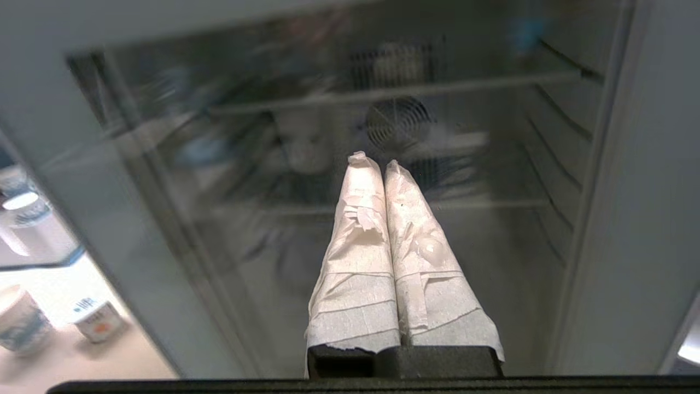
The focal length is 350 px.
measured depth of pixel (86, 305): 52.6 cm.
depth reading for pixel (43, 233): 70.5 cm.
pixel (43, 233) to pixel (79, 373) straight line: 36.0 cm.
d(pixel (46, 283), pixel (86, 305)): 25.2 cm.
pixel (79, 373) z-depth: 49.4 cm.
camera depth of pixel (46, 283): 68.5 cm.
